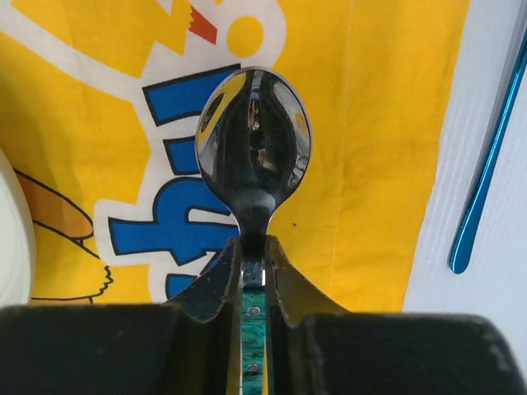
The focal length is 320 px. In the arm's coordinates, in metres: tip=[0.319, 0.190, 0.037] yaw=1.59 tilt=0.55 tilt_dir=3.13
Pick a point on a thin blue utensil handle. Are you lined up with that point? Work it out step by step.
Thin blue utensil handle: pixel (465, 236)
Where the gripper would land: (255, 244)
Error right in the picture ≈ 0.116 m
Error up in the picture ≈ -0.006 m (measured in the arm's xy plane; from this camera angle, the point appears above the landing spot)
Picture right, in the arm's axes = (cos(yaw), sin(yaw)) = (cos(1.59), sin(1.59)) = (-0.019, 1.000)
Picture up, in the arm's axes = (-sin(yaw), cos(yaw)) = (-1.000, -0.019)
Move = error right × picture right + error up × picture up = 0.116 × (-0.019, 1.000) + (-0.006) × (-1.000, -0.019) = (0.004, 0.116) m
Target = tip + move = (0.319, 0.190) + (0.004, 0.116) = (0.323, 0.306) m
Length of the move = √(0.004² + 0.116²) = 0.116 m
Lined up (within 0.02 m)? 0.116 ≥ 0.02, so no
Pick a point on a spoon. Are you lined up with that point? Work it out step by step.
Spoon: pixel (253, 135)
Where the gripper would land: (255, 244)
Error right in the picture ≈ -0.001 m
Error up in the picture ≈ 0.052 m
Picture right, in the arm's axes = (cos(yaw), sin(yaw)) = (cos(1.59), sin(1.59)) = (-0.019, 1.000)
Picture up, in the arm's axes = (-sin(yaw), cos(yaw)) = (-1.000, -0.019)
Move = error right × picture right + error up × picture up = -0.001 × (-0.019, 1.000) + 0.052 × (-1.000, -0.019) = (-0.052, -0.002) m
Target = tip + move = (0.319, 0.190) + (-0.052, -0.002) = (0.267, 0.188) m
Length of the move = √((-0.052)² + (-0.002)²) = 0.052 m
Lined up (within 0.02 m)? 0.052 ≥ 0.02, so no
